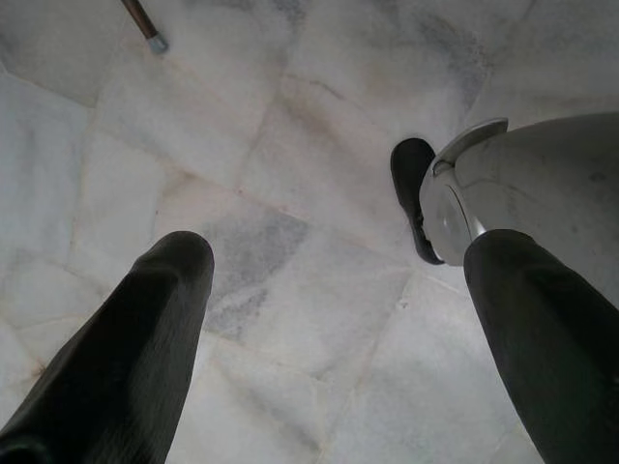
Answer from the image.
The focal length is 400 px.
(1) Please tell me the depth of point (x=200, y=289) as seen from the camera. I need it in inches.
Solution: The range from the camera to point (x=200, y=289) is 3.5 inches.
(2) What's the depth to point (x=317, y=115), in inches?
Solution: The estimated depth of point (x=317, y=115) from the camera is 22.3 inches.
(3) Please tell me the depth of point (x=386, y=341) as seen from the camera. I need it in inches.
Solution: In this image, the depth of point (x=386, y=341) is roughly 24.0 inches.
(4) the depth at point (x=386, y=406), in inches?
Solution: Point (x=386, y=406) is at a depth of 24.6 inches.
